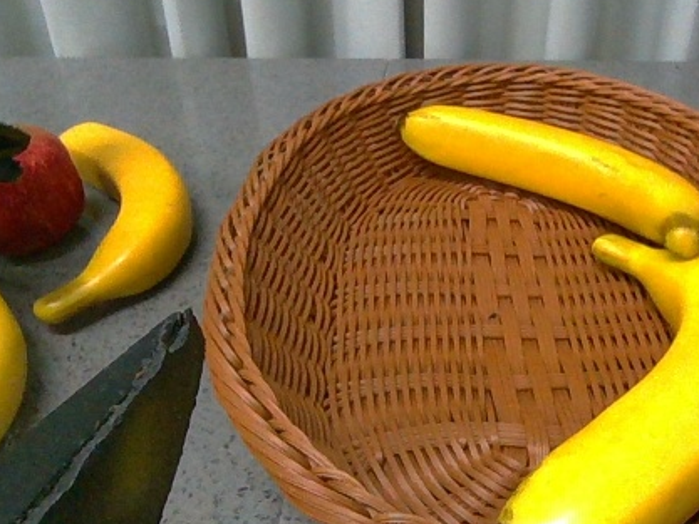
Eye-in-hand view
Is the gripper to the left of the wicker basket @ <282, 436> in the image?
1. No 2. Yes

1

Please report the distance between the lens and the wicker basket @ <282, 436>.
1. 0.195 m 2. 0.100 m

1

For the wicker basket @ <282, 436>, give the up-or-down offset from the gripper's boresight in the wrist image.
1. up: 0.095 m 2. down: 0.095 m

2

